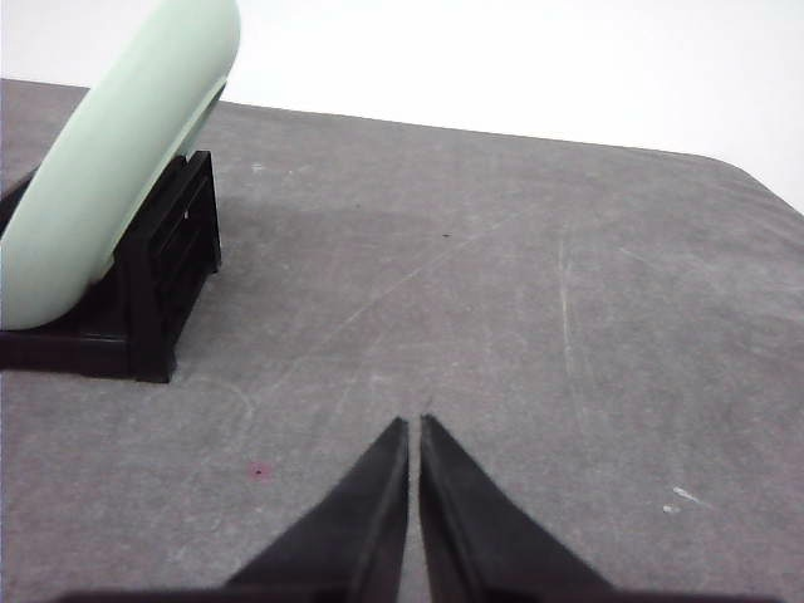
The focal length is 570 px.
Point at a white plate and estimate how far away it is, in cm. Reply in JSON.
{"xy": [141, 118], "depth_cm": 20.6}
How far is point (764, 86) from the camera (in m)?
0.641
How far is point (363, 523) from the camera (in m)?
0.079
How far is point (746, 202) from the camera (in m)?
0.596
